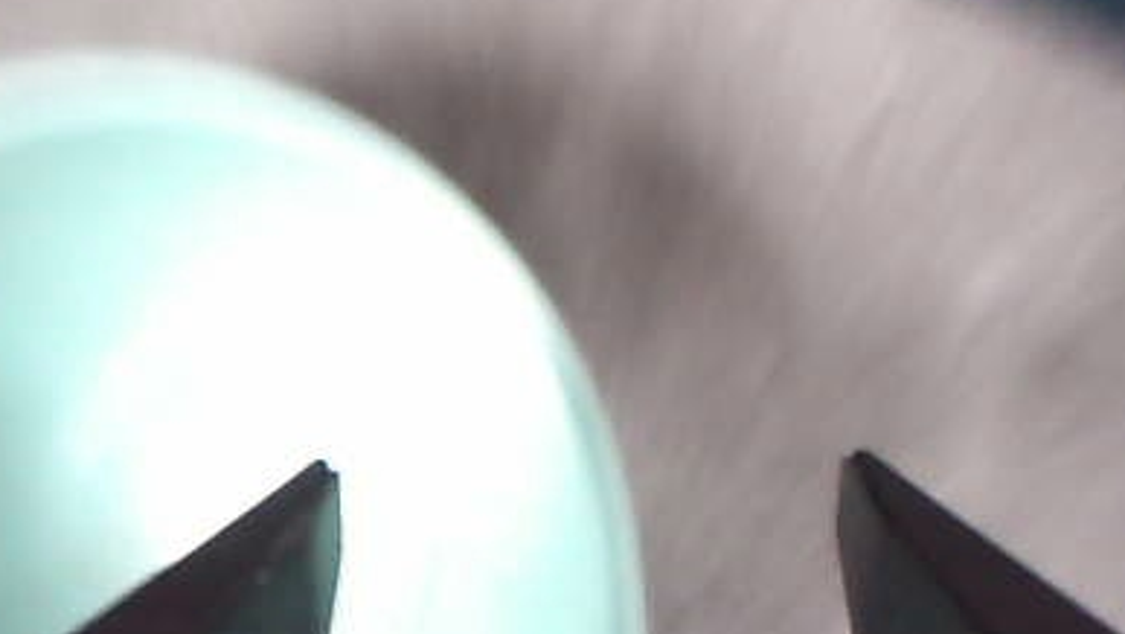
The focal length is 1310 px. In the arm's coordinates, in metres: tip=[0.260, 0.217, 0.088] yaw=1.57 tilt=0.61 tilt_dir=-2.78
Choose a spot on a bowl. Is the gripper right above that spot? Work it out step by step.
Bowl: pixel (62, 303)
Going straight down, the gripper lands at: (699, 481)
Gap right in the image: about -0.086 m
Gap up in the image: about 0.023 m
Image right, in the arm's axes = (cos(yaw), sin(yaw)) = (cos(1.57), sin(1.57)) = (0.001, 1.000)
Image up, in the arm's axes = (-sin(yaw), cos(yaw)) = (-1.000, 0.001)
Move = gap right * image right + gap up * image up = -0.086 * (0.001, 1.000) + 0.023 * (-1.000, 0.001) = (-0.023, -0.086) m
New position = tip + move = (0.260, 0.217) + (-0.023, -0.086) = (0.237, 0.131) m
Distance to move = sqrt((-0.023)^2 + (-0.086)^2) = 0.089 m
Lined up (within 0.02 m)? 0.089 >= 0.02, so no
